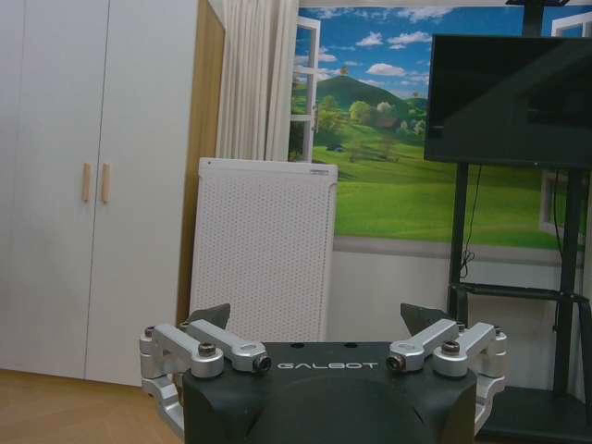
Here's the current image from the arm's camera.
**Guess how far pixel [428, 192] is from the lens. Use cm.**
About 186.1 centimetres.

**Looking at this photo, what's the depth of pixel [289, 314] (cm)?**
About 142.0 centimetres.

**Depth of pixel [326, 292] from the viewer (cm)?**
About 141.4 centimetres.

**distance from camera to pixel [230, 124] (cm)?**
About 183.3 centimetres.

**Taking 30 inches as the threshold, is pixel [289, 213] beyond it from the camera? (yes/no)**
Yes.

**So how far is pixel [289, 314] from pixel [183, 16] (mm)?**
About 1286 millimetres.

